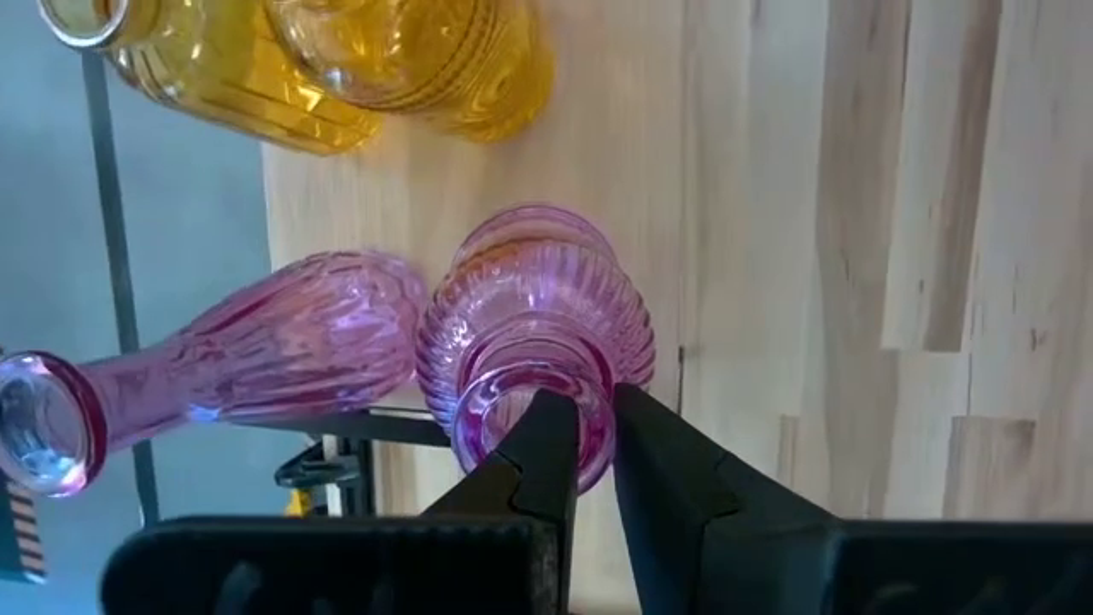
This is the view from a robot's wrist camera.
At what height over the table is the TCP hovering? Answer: About 0.274 meters.
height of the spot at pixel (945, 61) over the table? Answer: About 0.000 meters.
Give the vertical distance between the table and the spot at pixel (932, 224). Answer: About 0.000 meters.
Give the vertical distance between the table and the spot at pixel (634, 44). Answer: About 0.146 meters.
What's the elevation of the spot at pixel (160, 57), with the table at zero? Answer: About 0.241 meters.
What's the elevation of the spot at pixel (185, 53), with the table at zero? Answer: About 0.240 meters.
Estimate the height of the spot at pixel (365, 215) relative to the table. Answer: About 0.147 meters.
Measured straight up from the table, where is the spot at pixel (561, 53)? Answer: About 0.147 meters.
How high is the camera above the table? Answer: About 0.378 meters.
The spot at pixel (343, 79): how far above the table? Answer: About 0.236 meters.
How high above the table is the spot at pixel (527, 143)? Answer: About 0.146 meters.
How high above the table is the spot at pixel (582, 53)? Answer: About 0.146 meters.
